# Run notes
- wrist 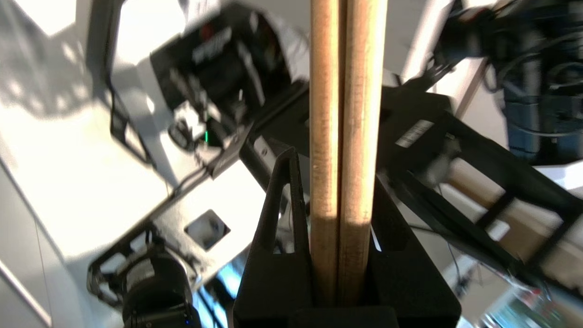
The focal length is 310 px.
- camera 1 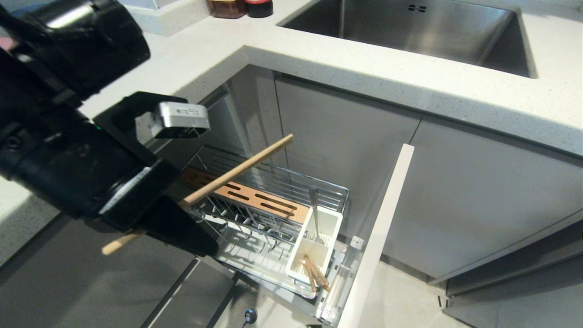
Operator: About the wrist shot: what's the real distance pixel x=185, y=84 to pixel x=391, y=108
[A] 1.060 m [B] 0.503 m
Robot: B
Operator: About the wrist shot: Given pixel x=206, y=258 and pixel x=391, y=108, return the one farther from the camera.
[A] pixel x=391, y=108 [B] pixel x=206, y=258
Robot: B
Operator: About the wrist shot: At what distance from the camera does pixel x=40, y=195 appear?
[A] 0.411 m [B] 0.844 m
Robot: B
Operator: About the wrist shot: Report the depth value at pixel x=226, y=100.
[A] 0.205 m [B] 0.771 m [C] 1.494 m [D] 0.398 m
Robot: B
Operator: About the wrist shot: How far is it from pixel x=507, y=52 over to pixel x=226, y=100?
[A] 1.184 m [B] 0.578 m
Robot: B
